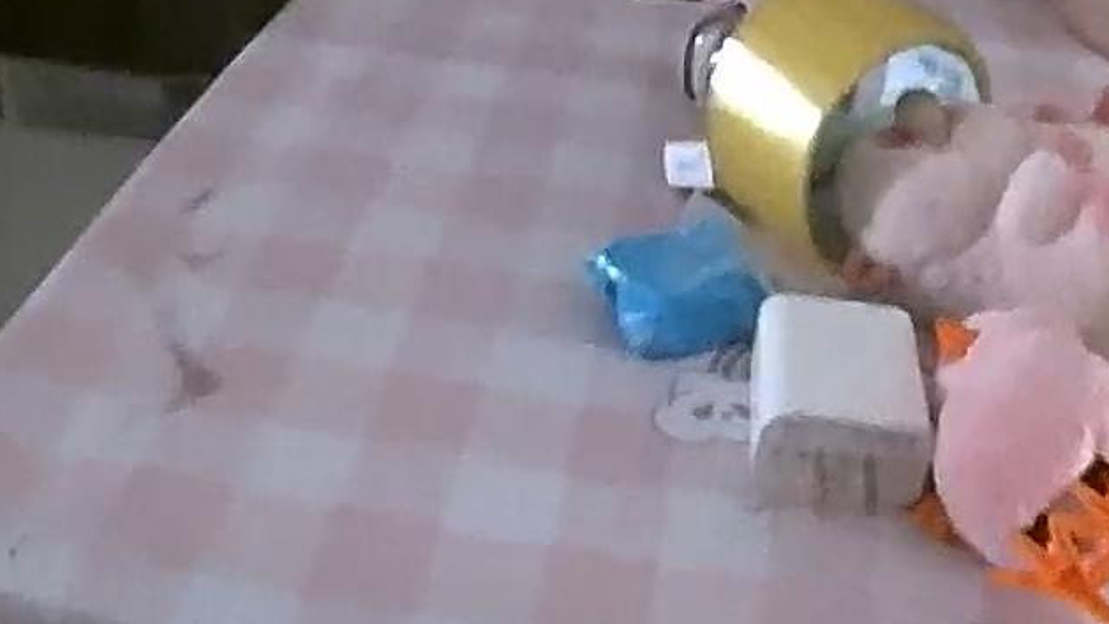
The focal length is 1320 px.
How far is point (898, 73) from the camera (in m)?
0.358
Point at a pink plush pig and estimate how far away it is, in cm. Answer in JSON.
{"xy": [1049, 230], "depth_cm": 33.7}
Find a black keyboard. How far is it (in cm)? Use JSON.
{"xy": [52, 23], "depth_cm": 53.4}
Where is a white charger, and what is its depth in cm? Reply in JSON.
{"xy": [838, 397], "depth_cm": 32.0}
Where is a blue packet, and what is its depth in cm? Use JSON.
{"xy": [670, 291], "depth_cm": 35.9}
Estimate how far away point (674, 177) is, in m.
0.432
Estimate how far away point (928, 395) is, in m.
0.325
